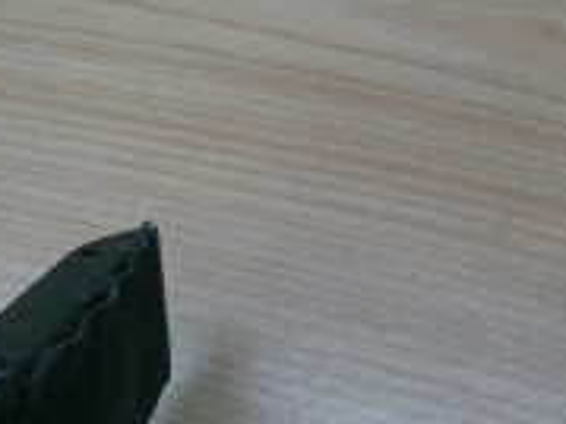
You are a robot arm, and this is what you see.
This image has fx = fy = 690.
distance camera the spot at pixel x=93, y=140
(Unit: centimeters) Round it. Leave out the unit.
14
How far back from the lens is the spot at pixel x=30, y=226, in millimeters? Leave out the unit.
128
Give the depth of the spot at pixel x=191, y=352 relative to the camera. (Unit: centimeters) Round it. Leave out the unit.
11
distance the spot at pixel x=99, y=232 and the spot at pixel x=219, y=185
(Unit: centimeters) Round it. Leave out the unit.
2
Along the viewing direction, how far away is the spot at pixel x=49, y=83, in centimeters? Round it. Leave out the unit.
14
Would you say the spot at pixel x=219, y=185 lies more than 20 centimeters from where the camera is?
No.
